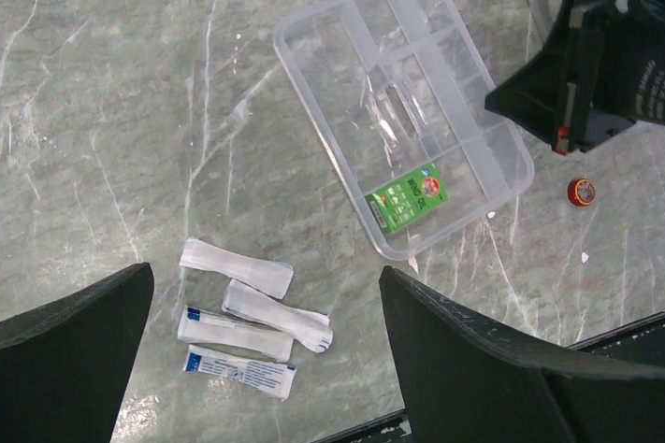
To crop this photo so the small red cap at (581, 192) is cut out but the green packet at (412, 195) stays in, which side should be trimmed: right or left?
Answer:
Right
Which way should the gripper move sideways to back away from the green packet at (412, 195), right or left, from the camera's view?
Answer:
Left
